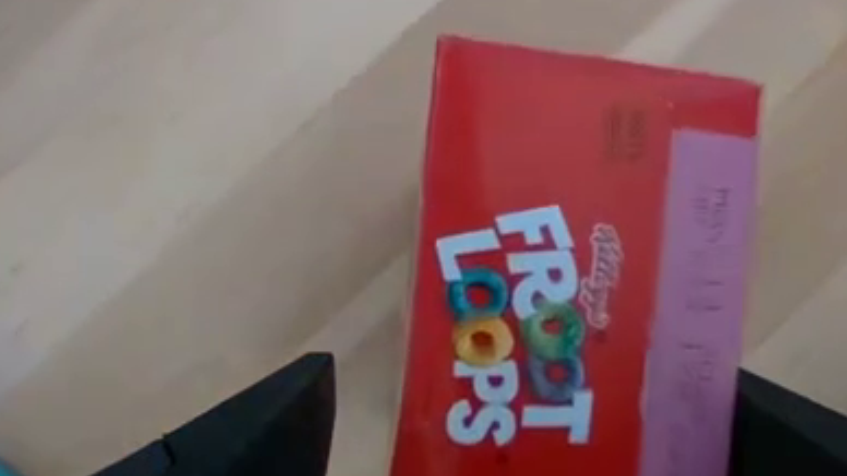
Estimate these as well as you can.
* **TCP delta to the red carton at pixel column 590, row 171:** 0.8 cm right; 3.6 cm up; 1.2 cm back
